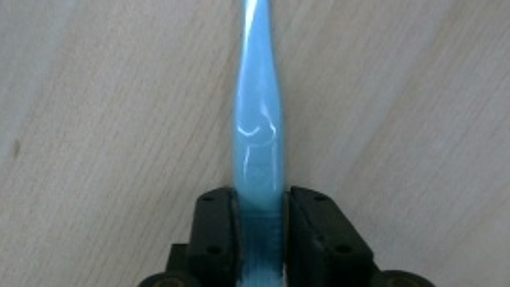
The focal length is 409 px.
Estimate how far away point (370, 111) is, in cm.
10.9
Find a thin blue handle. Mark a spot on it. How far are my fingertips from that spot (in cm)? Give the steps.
Where the fingertips would meet: pixel (263, 220), depth ≈ 11.4 cm
Thin blue handle: pixel (257, 137), depth ≈ 9.5 cm
Ahead = object depth − fingertip depth = 9.5 − 11.4 = -1.9 cm
Right of the fingertips ≈ -0.3 cm
Down from the fingertips ≈ -2.0 cm
Total distance = √(ahead² + right² + down²) = √((-1.9)² + (-0.3)² + (-2.0)²) = 2.8 cm
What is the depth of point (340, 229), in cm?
7.7
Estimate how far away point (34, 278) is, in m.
0.115
